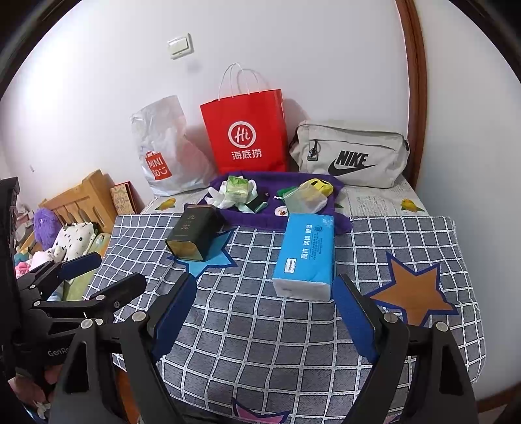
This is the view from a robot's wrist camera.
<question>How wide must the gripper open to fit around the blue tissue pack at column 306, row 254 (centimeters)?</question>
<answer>8.8 centimeters, roughly.</answer>
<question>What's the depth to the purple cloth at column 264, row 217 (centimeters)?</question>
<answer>The camera is 43.0 centimeters from the purple cloth at column 264, row 217.</answer>
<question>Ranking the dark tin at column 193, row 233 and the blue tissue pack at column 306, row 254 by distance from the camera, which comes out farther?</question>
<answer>The dark tin.</answer>
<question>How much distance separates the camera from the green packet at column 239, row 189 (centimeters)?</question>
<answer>Around 48.9 centimeters.</answer>
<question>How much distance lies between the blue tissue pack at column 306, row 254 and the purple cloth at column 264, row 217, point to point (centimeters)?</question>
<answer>Approximately 15.5 centimeters.</answer>
